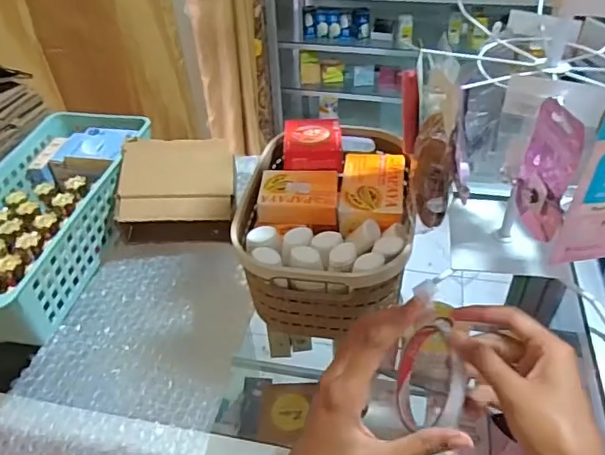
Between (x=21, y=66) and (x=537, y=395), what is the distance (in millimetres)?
942

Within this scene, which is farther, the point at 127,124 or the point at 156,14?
the point at 156,14

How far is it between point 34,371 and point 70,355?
0.031 m

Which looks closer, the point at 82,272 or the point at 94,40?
the point at 82,272

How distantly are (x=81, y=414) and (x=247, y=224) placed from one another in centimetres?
21.4

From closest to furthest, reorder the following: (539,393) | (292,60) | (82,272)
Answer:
1. (539,393)
2. (82,272)
3. (292,60)

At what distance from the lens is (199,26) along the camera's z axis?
1398 millimetres

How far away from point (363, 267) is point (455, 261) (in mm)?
123

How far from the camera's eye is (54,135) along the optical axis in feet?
2.087

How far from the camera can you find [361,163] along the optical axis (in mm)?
535

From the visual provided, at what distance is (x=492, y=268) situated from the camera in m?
0.491

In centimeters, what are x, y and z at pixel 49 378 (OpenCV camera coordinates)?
(-22.6, 13.4, 46.4)

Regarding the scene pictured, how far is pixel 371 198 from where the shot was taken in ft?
1.627

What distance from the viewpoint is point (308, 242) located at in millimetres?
444

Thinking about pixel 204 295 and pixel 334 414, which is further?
pixel 204 295

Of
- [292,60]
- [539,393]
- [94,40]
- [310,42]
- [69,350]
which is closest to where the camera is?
[539,393]

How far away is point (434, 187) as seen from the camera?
0.398m

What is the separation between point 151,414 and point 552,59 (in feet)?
1.409

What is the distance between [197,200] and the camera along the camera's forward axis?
21.60 inches

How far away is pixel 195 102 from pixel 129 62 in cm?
25.6

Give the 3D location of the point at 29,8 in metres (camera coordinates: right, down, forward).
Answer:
(-0.456, -0.365, 0.849)

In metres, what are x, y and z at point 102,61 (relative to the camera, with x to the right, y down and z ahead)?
(-0.372, -0.308, 0.950)

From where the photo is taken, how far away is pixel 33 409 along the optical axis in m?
0.444
